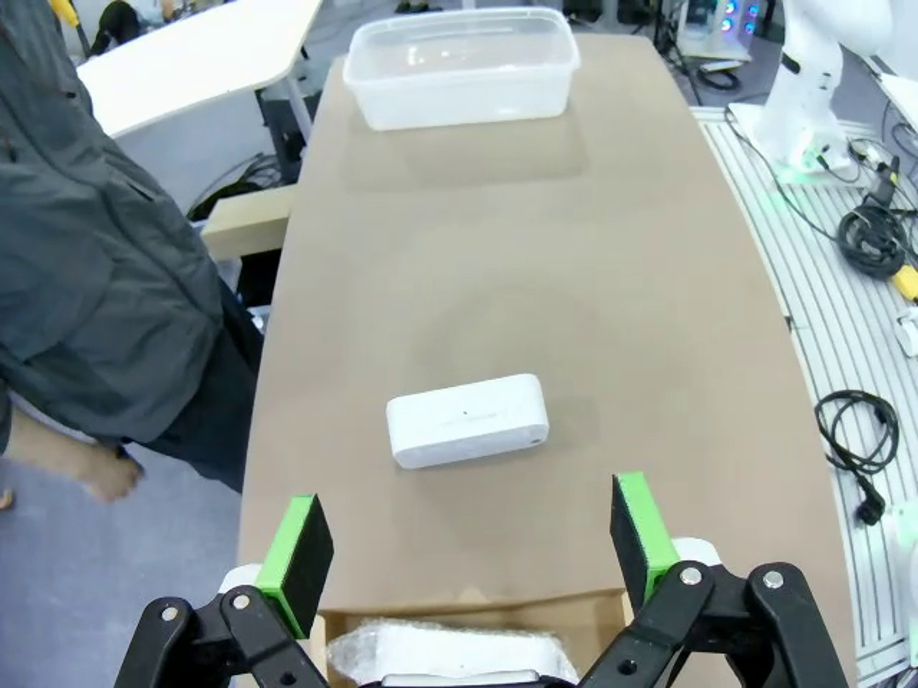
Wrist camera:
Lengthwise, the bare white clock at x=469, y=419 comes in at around 13.1 cm.
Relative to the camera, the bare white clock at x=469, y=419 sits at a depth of 42.6 cm.
